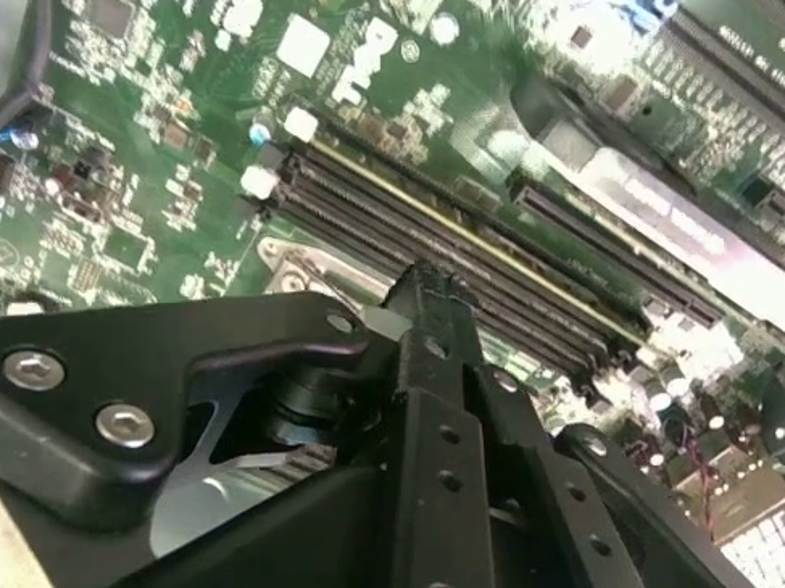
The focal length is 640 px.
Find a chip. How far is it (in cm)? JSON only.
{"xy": [110, 12], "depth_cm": 18.5}
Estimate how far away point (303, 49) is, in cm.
18.8
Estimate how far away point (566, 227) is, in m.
0.208
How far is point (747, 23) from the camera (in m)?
0.177
